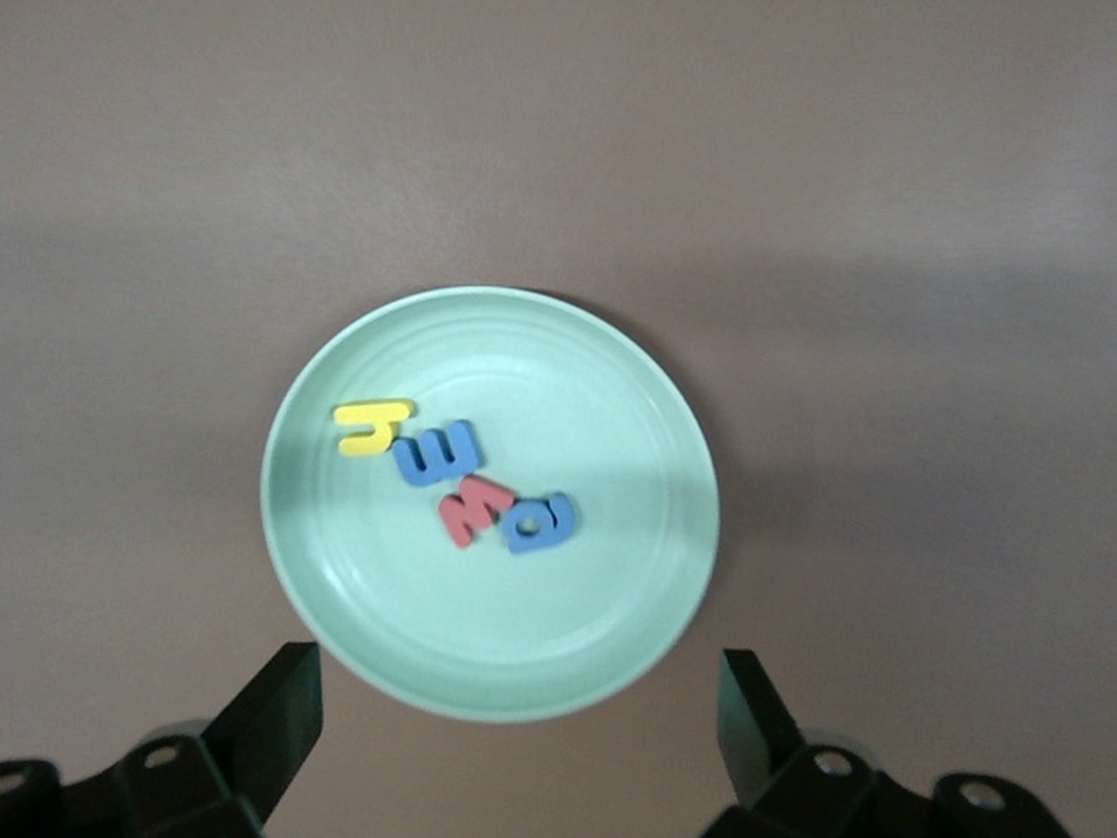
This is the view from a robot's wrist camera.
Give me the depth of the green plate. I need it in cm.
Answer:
about 32.9 cm
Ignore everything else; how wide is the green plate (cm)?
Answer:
about 19.8 cm
